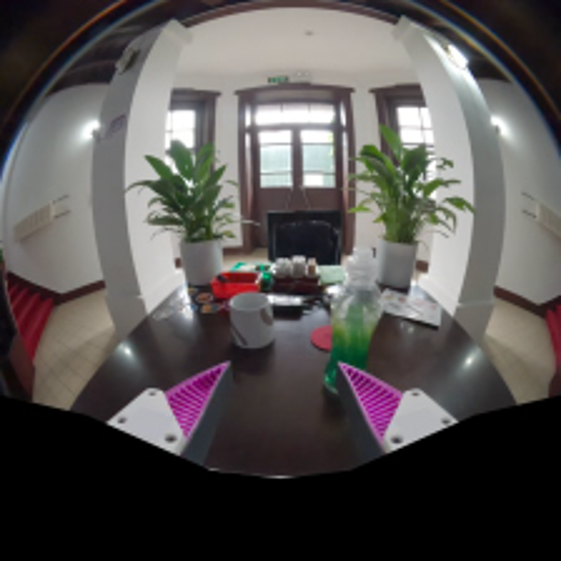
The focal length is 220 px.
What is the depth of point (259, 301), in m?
0.48
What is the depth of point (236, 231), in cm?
355.8
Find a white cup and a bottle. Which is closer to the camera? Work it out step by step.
White cup: at (249, 311), depth ≈ 40.7 cm
Bottle: at (356, 309), depth ≈ 25.2 cm
Compare the depths: 25.2 < 40.7
Closer to the camera: bottle
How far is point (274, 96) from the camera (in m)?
2.67
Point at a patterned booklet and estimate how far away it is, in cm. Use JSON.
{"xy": [394, 301], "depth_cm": 59.2}
